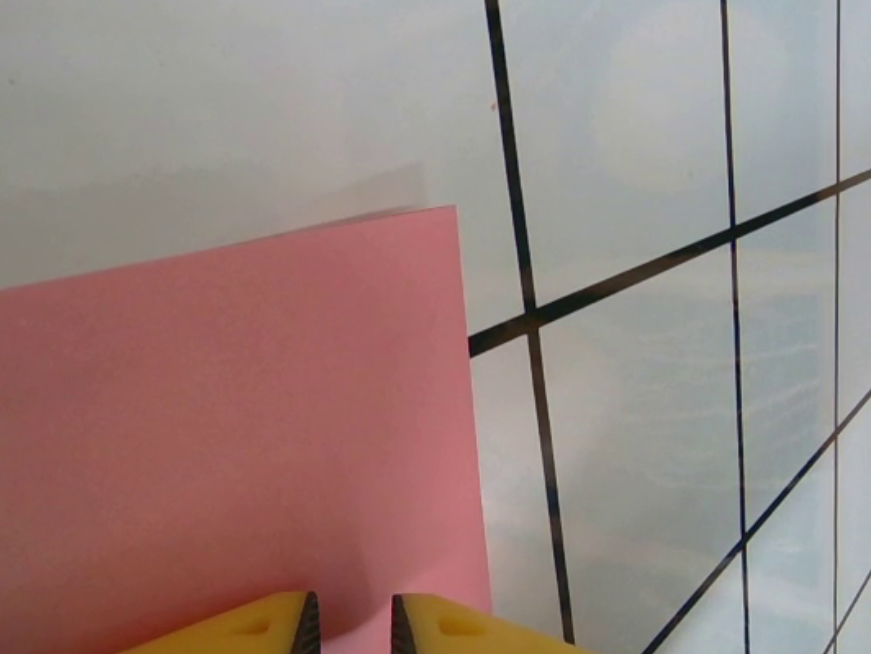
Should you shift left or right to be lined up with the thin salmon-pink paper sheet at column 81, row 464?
Left
